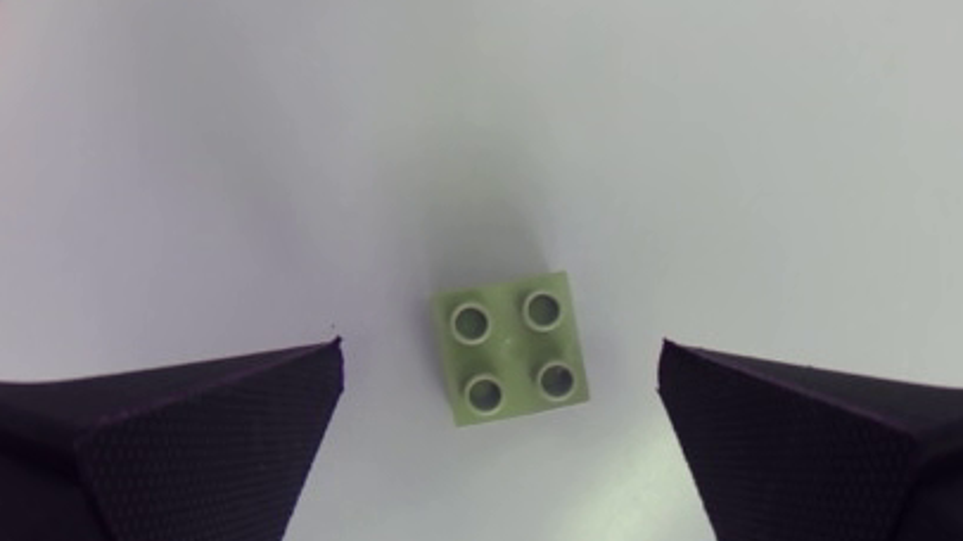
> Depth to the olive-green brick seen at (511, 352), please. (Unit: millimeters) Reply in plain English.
The olive-green brick seen at (511, 352) sits 117 mm from the camera.
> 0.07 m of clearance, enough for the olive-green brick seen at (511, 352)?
yes
